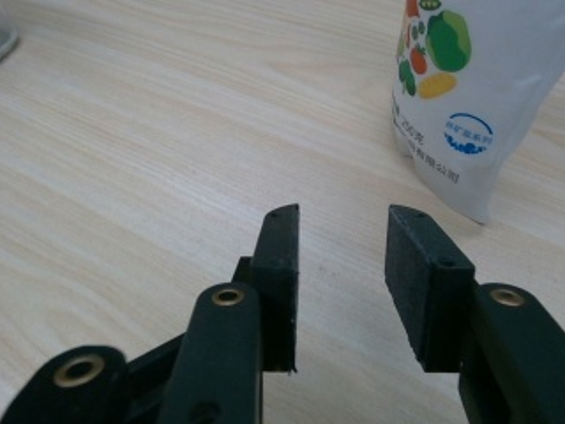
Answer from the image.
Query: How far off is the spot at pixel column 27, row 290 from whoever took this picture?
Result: The camera is 16 centimeters from the spot at pixel column 27, row 290.
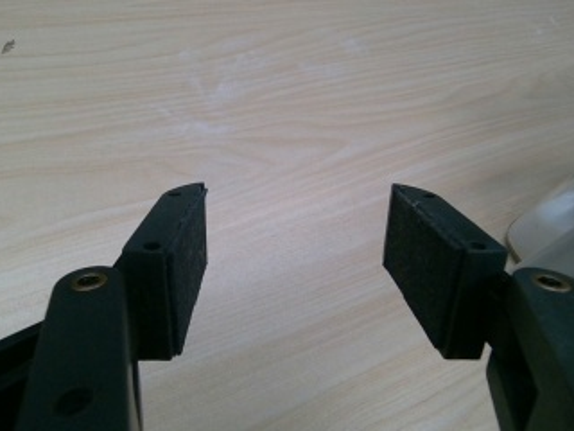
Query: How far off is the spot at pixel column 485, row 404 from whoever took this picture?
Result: The camera is 18 centimeters from the spot at pixel column 485, row 404.
